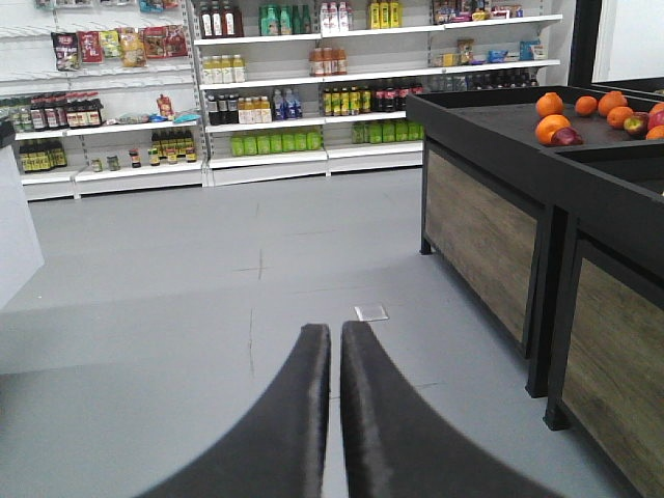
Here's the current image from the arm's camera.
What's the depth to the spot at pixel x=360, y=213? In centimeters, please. 318.9 cm
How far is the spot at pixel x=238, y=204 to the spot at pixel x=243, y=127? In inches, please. 29.7 in
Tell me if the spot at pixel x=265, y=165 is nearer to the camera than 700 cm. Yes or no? yes
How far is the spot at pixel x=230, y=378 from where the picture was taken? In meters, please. 1.708 m
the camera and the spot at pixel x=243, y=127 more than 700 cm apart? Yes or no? no
